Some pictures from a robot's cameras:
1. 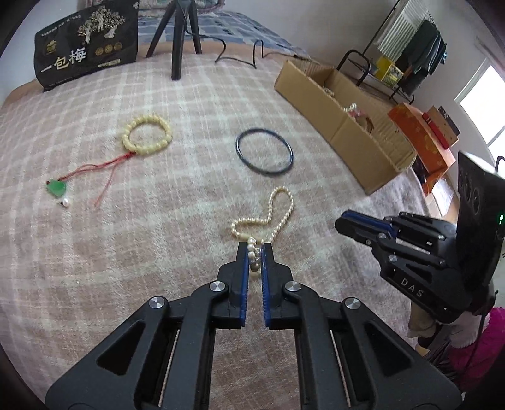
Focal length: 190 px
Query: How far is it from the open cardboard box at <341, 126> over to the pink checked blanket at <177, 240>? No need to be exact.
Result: I'd say 246 millimetres.
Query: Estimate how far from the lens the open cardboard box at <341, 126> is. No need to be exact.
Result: It's 239 millimetres away.
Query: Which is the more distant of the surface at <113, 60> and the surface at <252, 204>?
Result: The surface at <113, 60> is the more distant one.
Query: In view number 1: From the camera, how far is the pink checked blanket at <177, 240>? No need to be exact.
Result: It's roughly 149 millimetres from the lens.
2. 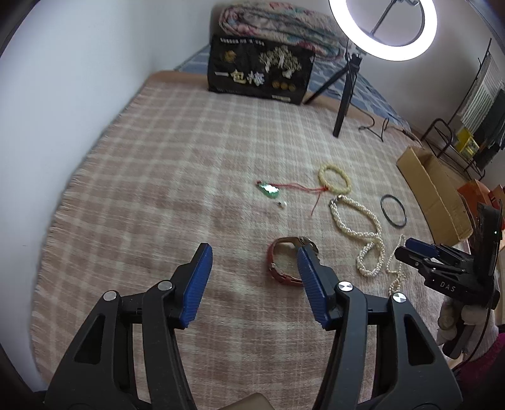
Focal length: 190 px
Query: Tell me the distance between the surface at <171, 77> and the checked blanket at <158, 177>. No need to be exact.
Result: About 346 millimetres.
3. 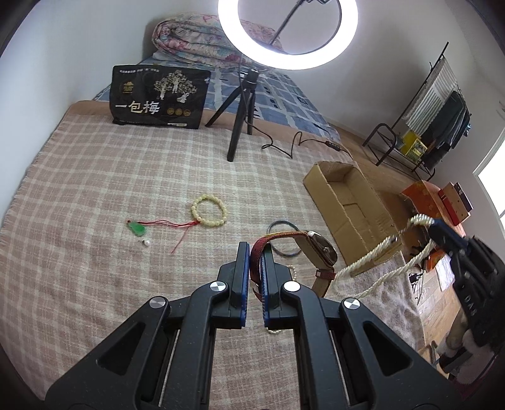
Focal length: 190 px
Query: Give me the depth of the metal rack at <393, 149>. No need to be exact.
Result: It's roughly 1492 millimetres from the lens.
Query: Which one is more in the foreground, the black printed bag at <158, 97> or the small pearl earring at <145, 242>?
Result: The small pearl earring, I think.
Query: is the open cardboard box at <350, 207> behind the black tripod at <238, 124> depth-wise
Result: Yes.
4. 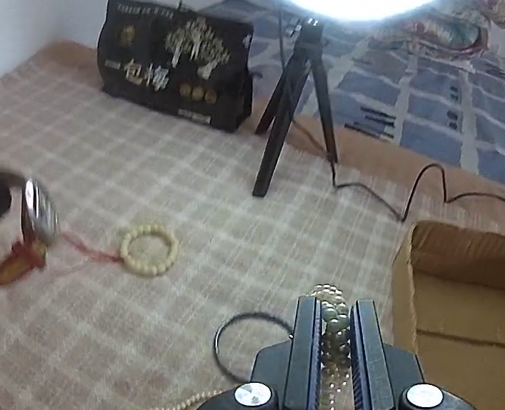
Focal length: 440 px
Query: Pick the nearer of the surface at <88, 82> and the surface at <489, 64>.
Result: That would be the surface at <88, 82>.
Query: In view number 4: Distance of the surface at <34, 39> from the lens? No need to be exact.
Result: I'd estimate 669 millimetres.
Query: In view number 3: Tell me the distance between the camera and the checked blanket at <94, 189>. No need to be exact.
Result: Roughly 252 millimetres from the viewpoint.
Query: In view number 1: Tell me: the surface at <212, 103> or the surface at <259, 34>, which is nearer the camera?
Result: Should be the surface at <212, 103>.
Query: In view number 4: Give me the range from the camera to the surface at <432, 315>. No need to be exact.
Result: Somewhere near 377 millimetres.
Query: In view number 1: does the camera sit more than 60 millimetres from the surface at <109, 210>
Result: Yes.
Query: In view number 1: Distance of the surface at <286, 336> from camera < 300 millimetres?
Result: Yes.
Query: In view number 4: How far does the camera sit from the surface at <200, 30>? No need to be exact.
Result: Its depth is about 539 millimetres.
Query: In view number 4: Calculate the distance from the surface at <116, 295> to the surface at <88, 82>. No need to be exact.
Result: Best guess: 417 millimetres.
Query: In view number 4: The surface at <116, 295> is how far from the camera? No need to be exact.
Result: 363 millimetres from the camera.
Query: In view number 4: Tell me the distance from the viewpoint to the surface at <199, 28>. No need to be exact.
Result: Maybe 539 millimetres.
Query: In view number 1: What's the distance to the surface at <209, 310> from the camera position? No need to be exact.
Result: Roughly 64 millimetres from the viewpoint.
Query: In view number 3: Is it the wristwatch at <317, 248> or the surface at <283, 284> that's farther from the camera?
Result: My answer is the wristwatch at <317, 248>.
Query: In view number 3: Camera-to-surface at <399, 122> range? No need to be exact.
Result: About 1607 millimetres from the camera.
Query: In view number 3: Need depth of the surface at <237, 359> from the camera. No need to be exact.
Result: Around 188 millimetres.
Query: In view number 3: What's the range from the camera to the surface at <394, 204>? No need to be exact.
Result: Roughly 1329 millimetres from the viewpoint.
